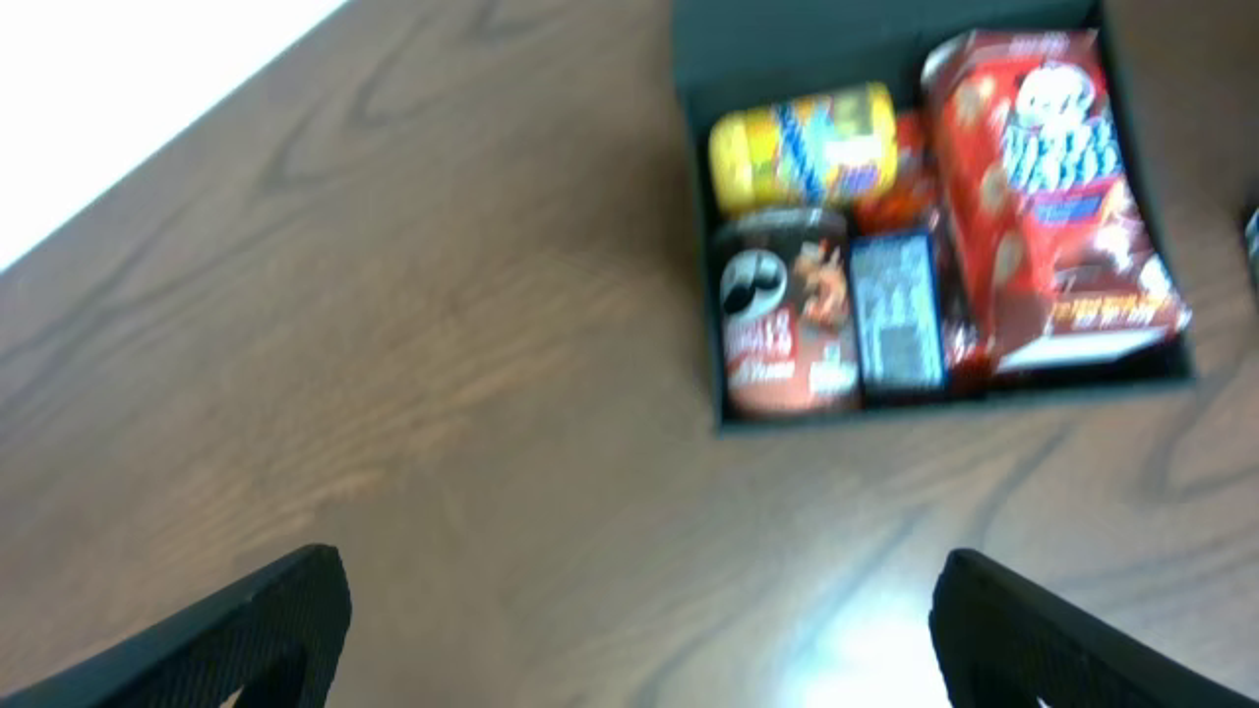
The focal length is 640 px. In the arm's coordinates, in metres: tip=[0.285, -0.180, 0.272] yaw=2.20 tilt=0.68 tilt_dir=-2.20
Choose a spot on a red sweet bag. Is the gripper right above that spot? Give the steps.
Red sweet bag: pixel (1077, 303)
Spot straight below the gripper: (752, 502)
Offset right in the image ≈ 0.133 m
Offset up in the image ≈ 0.080 m
Image right, in the arm's axes = (cos(yaw), sin(yaw)) = (cos(2.20), sin(2.20)) = (-0.589, 0.808)
Image up, in the arm's axes = (-sin(yaw), cos(yaw)) = (-0.808, -0.589)
Move = offset right * image right + offset up * image up = 0.133 * (-0.589, 0.808) + 0.080 * (-0.808, -0.589) = (-0.143, 0.060) m
Goal = tip + move = (0.285, -0.180) + (-0.143, 0.060) = (0.142, -0.120) m
Distance to move = sqrt((-0.143)^2 + 0.060^2) = 0.155 m
Lined up (within 0.02 m)? 0.155 >= 0.02, so no
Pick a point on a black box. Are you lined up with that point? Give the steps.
Black box: pixel (762, 52)
Spot straight below the gripper: (752, 502)
Offset right in the image ≈ 0.017 m
Offset up in the image ≈ 0.222 m
Image right, in the arm's axes = (cos(yaw), sin(yaw)) = (cos(2.20), sin(2.20)) = (-0.589, 0.808)
Image up, in the arm's axes = (-sin(yaw), cos(yaw)) = (-0.808, -0.589)
Move = offset right * image right + offset up * image up = 0.017 * (-0.589, 0.808) + 0.222 * (-0.808, -0.589) = (-0.189, -0.117) m
Goal = tip + move = (0.285, -0.180) + (-0.189, -0.117) = (0.096, -0.297) m
Distance to move = sqrt((-0.189)^2 + (-0.117)^2) = 0.222 m
Lined up (within 0.02 m)? 0.222 >= 0.02, so no
